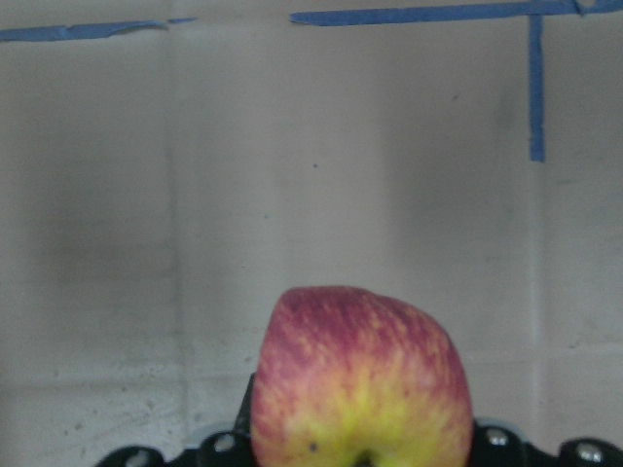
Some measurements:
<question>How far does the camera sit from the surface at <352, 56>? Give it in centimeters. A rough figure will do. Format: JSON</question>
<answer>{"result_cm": 30}</answer>
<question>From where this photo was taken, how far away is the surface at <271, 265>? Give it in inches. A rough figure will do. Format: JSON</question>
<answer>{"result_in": 12}</answer>
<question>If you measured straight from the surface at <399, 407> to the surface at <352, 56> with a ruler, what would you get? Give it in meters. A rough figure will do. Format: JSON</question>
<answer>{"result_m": 0.26}</answer>
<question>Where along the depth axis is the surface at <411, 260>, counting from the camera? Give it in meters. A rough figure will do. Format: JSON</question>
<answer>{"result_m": 0.31}</answer>
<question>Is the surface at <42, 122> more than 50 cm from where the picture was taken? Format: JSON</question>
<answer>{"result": false}</answer>
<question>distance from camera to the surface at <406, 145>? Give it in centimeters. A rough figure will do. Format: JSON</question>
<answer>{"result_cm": 31}</answer>
